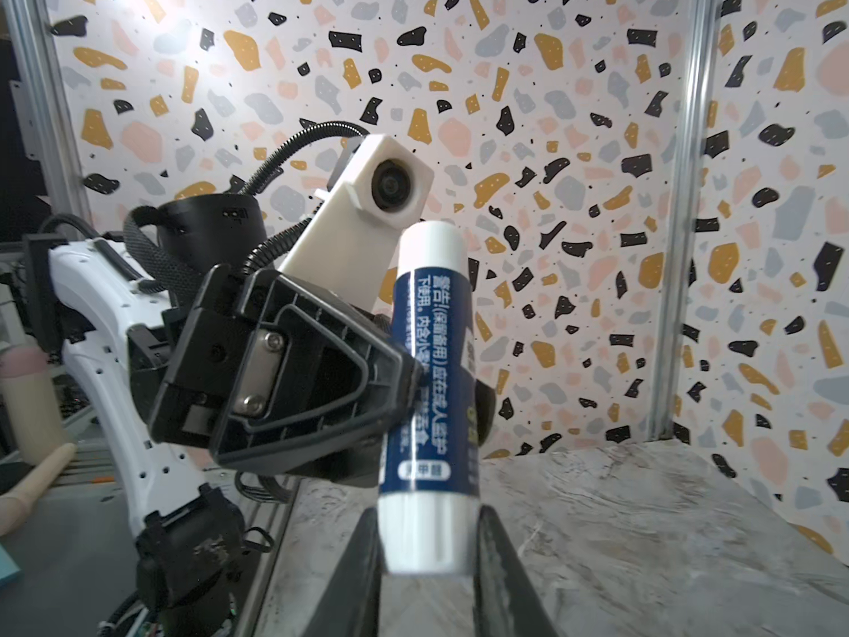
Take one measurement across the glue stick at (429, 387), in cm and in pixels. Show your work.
Real span ≈ 8.5 cm
Endpoints: (428, 574), (431, 221)
Apparent span = √((431 - 428)² + (574 - 221)²) = 353 px
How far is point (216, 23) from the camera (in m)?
0.584
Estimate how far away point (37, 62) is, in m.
0.537
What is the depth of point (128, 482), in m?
0.357
